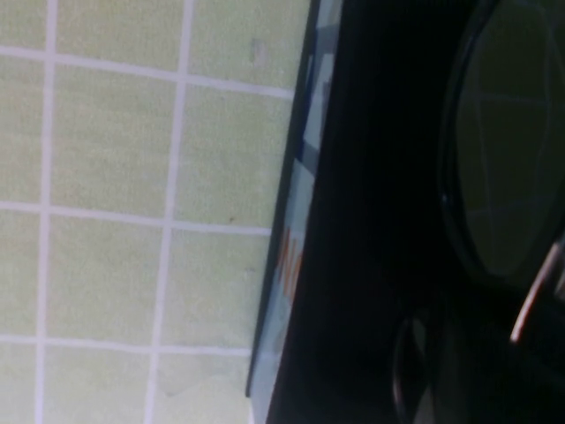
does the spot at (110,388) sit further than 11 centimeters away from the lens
Yes
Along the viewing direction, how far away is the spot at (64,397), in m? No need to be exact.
0.20
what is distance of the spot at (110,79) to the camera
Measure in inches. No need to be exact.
7
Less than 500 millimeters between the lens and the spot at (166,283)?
Yes
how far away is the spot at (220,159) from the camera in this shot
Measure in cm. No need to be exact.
18
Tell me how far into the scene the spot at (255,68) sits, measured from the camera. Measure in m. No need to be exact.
0.17
